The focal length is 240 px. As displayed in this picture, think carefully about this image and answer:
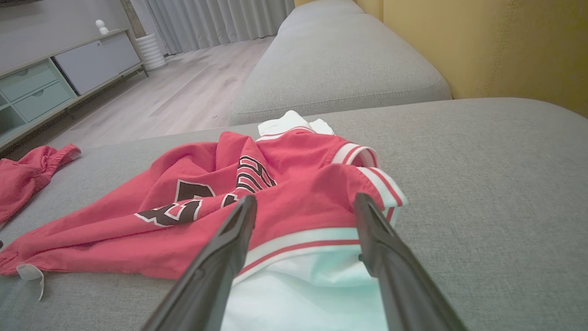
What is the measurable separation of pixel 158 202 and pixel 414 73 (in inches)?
23.11

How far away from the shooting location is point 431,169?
10.11 inches

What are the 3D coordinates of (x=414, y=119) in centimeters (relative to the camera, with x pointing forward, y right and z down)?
(35.6, 17.8, -6.9)

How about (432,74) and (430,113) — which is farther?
(432,74)

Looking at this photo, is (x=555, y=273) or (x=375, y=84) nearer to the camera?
(x=555, y=273)

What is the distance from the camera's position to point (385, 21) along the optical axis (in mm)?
1286

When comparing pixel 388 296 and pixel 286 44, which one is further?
pixel 286 44

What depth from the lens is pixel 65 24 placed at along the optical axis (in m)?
2.225

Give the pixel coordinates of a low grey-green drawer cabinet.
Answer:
(30, 87)

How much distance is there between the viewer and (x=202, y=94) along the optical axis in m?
1.913

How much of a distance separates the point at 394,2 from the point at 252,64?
5.056 ft

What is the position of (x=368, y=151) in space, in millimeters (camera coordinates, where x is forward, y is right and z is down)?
(234, 73, -14)

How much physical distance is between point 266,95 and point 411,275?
23.58 inches

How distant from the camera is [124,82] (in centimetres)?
282.4

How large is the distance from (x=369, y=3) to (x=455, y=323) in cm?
191.0

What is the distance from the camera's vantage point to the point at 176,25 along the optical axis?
345.0 centimetres

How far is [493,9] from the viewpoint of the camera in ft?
1.427

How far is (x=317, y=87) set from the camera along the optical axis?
592 mm
